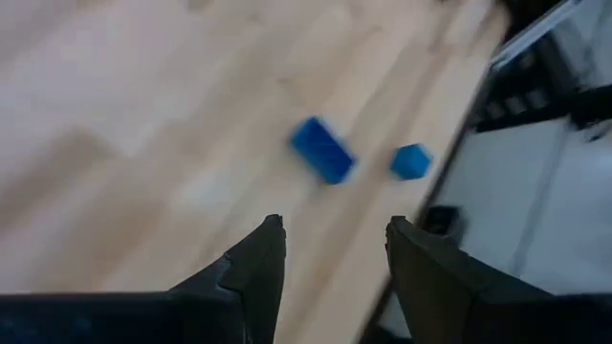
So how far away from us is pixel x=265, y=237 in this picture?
8.5cm

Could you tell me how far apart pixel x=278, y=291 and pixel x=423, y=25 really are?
42.9cm

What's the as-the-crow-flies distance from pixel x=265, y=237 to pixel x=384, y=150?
29.8cm

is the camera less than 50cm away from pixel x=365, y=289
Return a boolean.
true

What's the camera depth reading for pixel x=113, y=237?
22.4cm

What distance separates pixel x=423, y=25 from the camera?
41.1cm

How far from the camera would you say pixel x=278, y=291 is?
9.2cm

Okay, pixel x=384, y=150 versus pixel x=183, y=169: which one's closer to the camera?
pixel x=183, y=169

